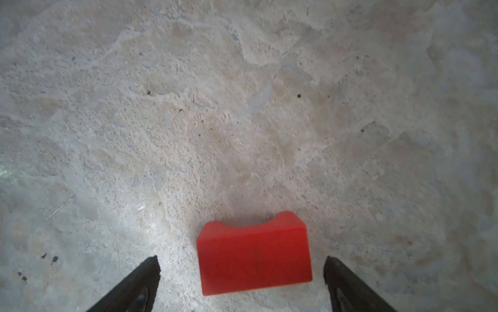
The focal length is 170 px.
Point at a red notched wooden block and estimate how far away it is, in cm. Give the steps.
Location: (255, 257)
Opposite edges: (199, 260), (308, 245)
Size in the image = √((308 − 199)² + (260 − 245)²) = 110 px
True size ≈ 6.0 cm
Distance from the camera = focal length × true size ÷ size in the image = 170 × 6.0 ÷ 110 = 9.3 cm
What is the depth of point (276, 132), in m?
0.123
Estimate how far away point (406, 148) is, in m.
0.121
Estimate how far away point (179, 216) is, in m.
0.125
